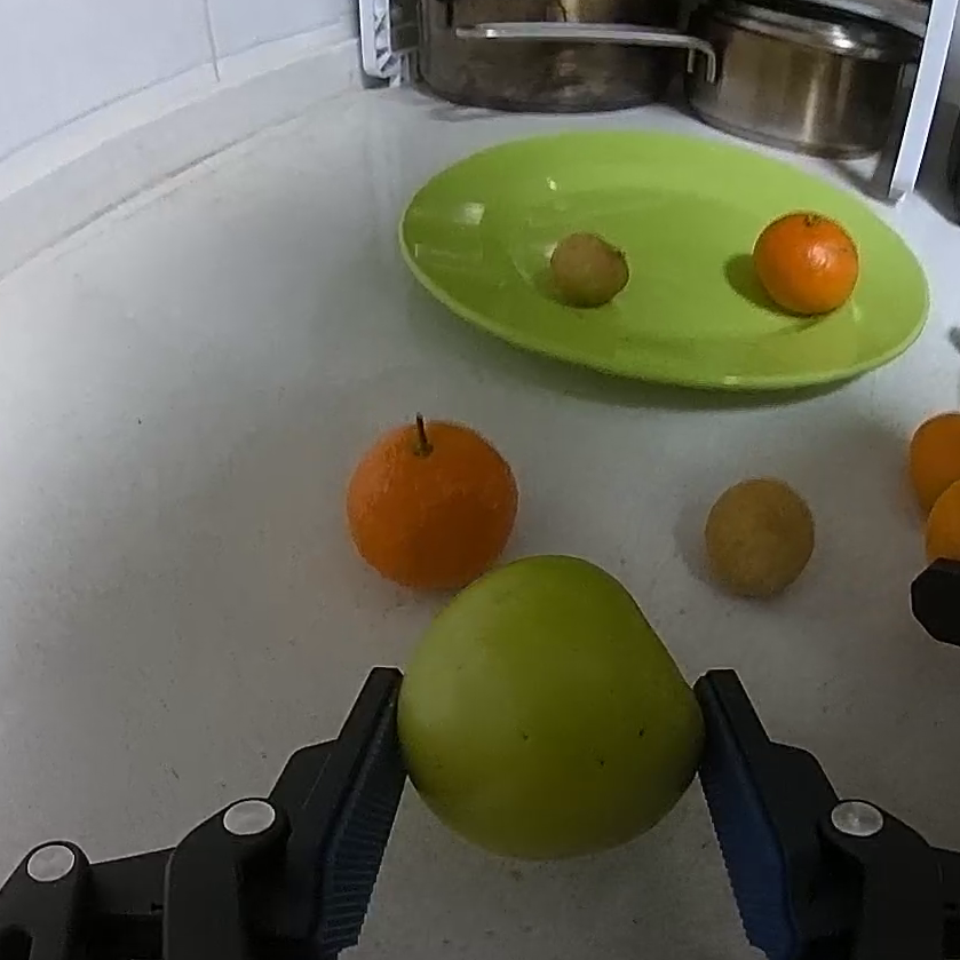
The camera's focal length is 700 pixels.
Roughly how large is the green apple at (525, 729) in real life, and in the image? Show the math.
Physical size ≈ 4.3 cm
Edges: (421, 799), (661, 639)
Size in the image = √((661 − 421)² + (799 − 639)²) = 288 px
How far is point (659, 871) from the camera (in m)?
0.129
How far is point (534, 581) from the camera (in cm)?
10.3
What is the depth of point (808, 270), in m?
0.234
